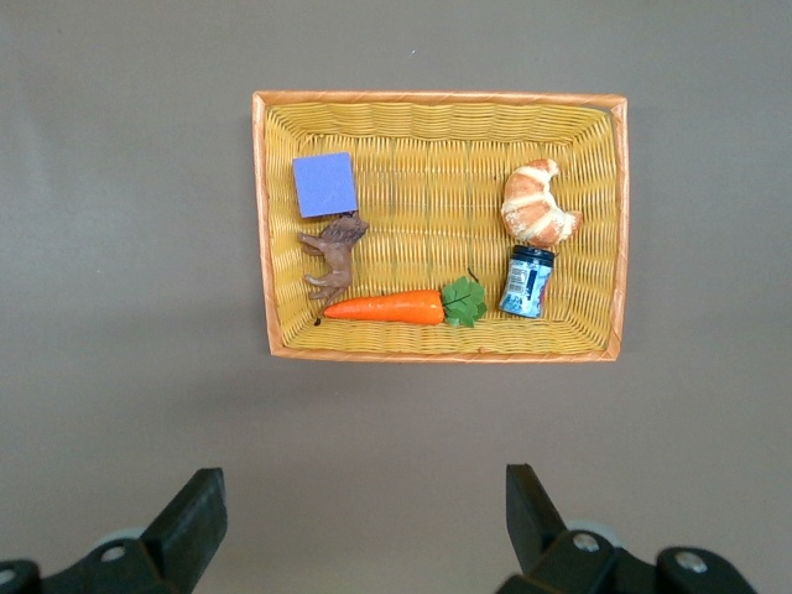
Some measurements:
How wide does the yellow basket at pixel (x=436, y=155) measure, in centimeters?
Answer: Roughly 39.5 cm.
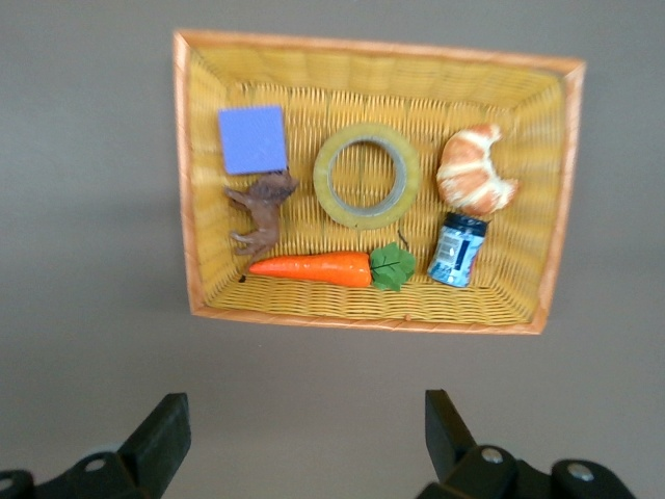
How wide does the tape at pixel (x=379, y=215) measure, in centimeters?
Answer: Roughly 11.1 cm.
